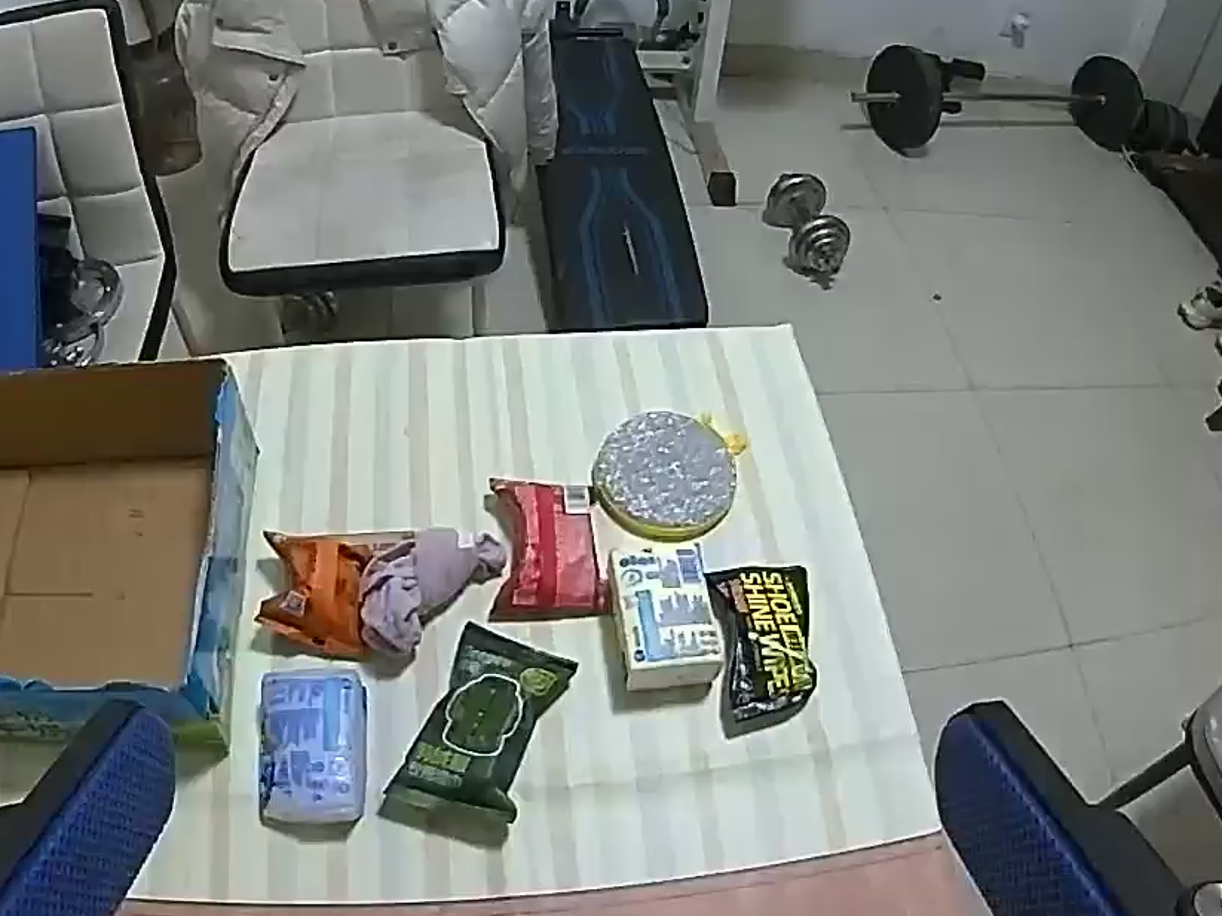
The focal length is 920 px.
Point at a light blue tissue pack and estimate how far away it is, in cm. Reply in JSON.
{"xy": [314, 748], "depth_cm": 52.3}
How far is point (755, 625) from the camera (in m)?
0.60
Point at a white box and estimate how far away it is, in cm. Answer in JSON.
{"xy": [667, 619], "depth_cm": 58.2}
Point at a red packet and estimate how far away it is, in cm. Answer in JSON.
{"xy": [548, 567], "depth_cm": 62.0}
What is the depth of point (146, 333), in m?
1.18
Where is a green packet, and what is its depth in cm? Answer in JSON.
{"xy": [481, 723], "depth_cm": 54.4}
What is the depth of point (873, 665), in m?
0.61
